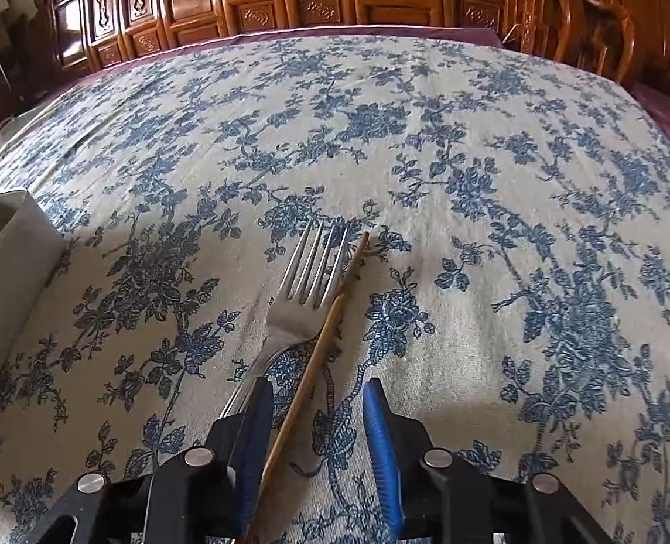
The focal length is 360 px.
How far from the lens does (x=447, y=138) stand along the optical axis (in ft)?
0.803

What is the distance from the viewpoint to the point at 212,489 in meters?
0.065

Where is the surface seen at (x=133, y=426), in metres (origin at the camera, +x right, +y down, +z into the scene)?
(-0.088, 0.066, 0.130)

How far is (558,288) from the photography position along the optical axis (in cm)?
15.8

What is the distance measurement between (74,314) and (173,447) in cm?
11.2

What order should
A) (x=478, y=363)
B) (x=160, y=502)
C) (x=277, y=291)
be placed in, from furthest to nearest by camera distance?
(x=277, y=291)
(x=478, y=363)
(x=160, y=502)

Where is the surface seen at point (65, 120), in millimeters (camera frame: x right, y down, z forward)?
(-425, -257, 423)

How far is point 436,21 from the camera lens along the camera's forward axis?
86.0 centimetres

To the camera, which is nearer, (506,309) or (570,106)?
(506,309)

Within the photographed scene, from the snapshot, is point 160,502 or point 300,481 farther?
point 300,481

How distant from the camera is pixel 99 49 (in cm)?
109.1

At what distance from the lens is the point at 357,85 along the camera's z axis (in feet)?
1.038

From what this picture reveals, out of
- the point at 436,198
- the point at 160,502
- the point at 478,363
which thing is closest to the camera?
the point at 160,502

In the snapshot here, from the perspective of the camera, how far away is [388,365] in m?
0.141

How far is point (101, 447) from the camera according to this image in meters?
0.123

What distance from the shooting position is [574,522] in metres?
0.049

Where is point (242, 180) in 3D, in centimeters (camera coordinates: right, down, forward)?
(-6.1, -6.2, 23.0)

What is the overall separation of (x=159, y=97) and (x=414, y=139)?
1.072ft

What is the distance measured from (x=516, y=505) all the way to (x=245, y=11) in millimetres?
1333

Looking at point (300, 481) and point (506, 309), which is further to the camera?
point (506, 309)

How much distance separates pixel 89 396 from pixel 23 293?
0.333ft

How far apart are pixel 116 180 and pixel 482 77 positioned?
373 mm

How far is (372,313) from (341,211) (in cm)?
6.8
